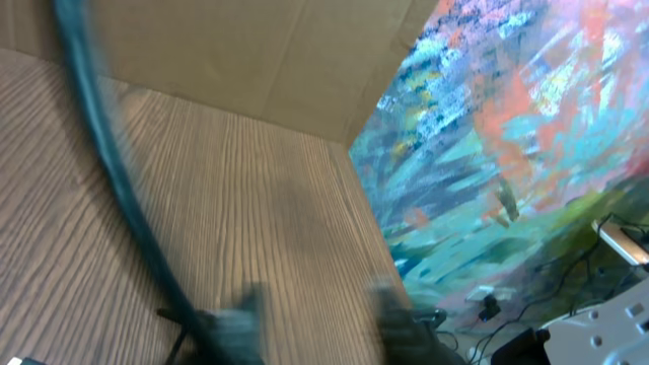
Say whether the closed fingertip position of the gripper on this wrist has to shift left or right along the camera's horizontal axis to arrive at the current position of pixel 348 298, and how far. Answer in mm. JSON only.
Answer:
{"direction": "right", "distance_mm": 30}

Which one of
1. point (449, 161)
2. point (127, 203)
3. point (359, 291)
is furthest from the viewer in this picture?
point (449, 161)

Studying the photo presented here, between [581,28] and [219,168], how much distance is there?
30.20 inches

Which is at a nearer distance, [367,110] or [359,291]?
[359,291]

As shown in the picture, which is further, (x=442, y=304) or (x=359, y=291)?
(x=442, y=304)

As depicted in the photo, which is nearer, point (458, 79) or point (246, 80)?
point (246, 80)

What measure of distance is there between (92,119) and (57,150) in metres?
0.084

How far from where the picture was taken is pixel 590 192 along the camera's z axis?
1067mm

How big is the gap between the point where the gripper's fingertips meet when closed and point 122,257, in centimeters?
31.1

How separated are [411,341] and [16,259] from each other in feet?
1.197

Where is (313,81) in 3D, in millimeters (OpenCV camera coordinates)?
(-22, -195, 633)

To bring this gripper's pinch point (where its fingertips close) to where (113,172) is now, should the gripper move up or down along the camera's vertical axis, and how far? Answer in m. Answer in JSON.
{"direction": "up", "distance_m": 0.046}

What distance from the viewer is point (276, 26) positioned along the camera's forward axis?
1.825 feet

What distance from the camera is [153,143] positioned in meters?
0.474

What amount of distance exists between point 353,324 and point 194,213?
236 millimetres

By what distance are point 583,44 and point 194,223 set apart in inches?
33.15

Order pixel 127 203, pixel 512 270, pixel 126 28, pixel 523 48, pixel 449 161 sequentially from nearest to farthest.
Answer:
pixel 127 203
pixel 126 28
pixel 523 48
pixel 449 161
pixel 512 270

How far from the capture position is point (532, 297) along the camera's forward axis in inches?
60.59

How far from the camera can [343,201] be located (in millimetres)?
570

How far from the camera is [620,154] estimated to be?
97.1cm

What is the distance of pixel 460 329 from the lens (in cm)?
159.6

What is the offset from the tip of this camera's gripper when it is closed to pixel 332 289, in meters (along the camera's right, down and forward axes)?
(0.009, 0.100, 0.318)

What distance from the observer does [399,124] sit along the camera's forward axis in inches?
29.23

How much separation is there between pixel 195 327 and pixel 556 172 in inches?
41.52

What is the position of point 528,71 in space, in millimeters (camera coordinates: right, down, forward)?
(445, -244, 714)

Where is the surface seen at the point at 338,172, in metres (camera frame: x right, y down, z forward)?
(0.024, -0.019, 0.633)

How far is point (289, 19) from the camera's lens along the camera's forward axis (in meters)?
0.553
